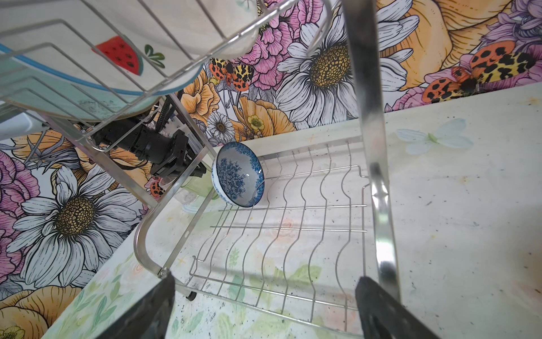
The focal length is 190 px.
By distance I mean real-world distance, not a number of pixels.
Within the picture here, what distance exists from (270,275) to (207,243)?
17.8cm

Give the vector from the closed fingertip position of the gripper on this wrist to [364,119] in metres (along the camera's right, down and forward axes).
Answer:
(0.058, -0.083, 0.016)

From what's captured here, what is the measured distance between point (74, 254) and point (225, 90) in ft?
2.115

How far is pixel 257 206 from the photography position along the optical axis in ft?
1.410

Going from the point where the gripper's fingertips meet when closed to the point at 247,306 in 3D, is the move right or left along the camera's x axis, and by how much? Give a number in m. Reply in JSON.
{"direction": "left", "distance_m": 0.024}

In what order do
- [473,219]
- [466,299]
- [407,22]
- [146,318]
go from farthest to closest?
[407,22], [473,219], [466,299], [146,318]

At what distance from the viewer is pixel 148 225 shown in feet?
0.946

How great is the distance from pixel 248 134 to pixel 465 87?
583 millimetres

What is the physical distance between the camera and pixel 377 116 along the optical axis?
10.6 centimetres

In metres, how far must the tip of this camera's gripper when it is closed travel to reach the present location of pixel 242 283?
0.252

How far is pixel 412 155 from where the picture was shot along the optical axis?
340 millimetres

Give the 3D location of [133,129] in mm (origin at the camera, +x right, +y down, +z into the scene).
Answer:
(-235, -83, 338)

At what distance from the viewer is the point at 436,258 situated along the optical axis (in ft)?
0.744

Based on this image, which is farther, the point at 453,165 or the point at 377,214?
the point at 453,165

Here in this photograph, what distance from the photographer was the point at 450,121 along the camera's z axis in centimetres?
35.5

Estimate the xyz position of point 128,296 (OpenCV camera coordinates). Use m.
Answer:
(-0.302, 0.240, 0.417)

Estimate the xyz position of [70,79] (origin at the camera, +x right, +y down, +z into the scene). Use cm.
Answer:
(-14.1, -6.8, 13.7)

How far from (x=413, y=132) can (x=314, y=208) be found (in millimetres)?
245

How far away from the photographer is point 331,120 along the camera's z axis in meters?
0.554

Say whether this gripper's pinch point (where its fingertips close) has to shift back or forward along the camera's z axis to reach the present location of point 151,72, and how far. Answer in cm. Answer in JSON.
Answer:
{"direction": "forward", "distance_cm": 8.3}

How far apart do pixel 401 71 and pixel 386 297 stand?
1.629ft

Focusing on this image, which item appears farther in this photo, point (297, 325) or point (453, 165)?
point (453, 165)

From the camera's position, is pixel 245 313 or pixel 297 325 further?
pixel 245 313

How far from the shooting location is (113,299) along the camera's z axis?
43.2 cm

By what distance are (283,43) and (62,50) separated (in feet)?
1.462

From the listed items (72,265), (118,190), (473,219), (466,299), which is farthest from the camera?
(118,190)

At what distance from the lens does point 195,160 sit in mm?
375
